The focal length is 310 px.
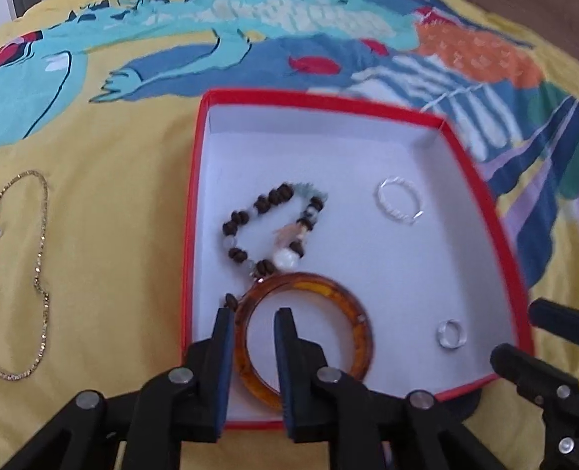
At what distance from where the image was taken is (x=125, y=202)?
181 millimetres

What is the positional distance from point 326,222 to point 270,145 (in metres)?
0.074

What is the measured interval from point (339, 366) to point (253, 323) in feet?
0.170

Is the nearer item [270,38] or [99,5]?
[270,38]

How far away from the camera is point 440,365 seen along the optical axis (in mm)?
161

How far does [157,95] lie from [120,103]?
37mm

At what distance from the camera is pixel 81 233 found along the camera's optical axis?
0.165m

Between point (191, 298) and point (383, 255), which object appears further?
point (383, 255)

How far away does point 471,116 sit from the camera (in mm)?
314

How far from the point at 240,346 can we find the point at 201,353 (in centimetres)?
6.0

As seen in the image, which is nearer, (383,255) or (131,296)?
(131,296)

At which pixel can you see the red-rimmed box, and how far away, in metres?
(359,106), 0.220 metres

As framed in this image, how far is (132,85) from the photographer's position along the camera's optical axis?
0.843ft

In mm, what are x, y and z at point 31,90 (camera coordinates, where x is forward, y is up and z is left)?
(250, 187, 316)

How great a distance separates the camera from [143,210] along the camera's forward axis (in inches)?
7.07

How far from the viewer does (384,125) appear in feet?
0.769

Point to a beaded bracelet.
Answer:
(276,233)

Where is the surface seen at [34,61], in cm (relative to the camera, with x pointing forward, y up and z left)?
(29.3, 27.7, 38.6)

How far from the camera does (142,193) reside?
0.186 meters
